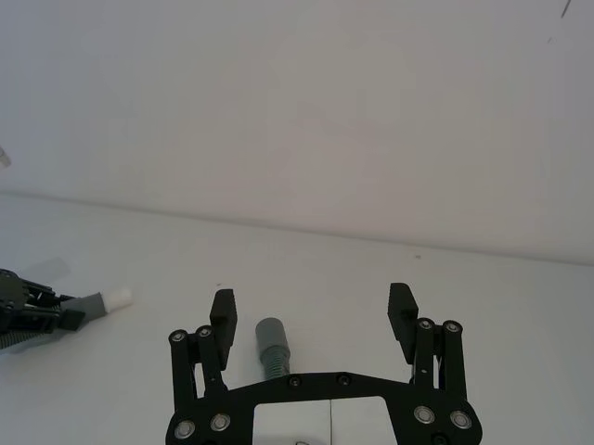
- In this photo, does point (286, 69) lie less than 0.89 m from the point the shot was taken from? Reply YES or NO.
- YES
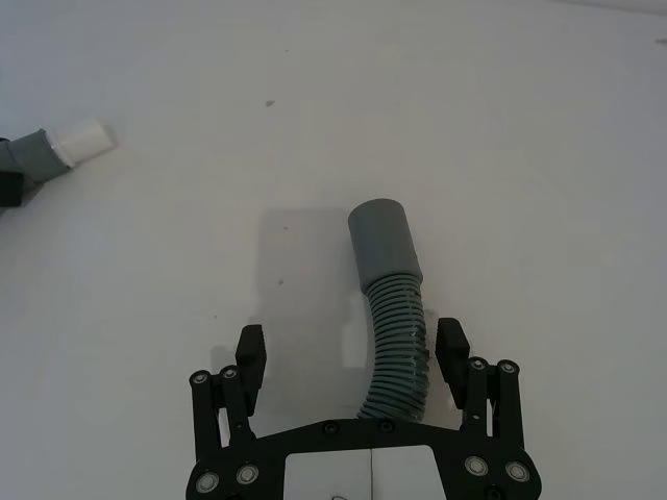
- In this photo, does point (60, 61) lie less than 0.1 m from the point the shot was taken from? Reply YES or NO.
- NO
